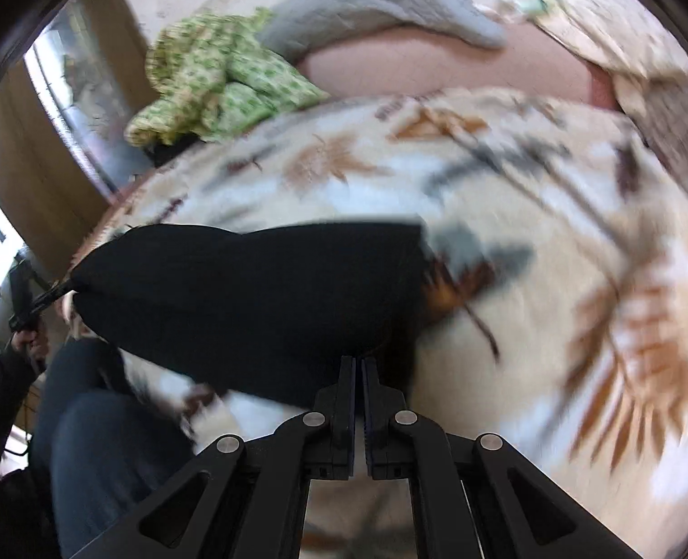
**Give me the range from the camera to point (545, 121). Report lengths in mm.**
Close to 259 mm.

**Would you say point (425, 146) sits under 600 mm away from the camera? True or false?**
true

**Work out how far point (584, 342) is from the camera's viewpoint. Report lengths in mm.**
107 mm.

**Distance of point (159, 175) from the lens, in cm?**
Around 59.8 cm.

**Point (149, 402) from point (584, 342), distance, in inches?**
It comes to 12.6 in.

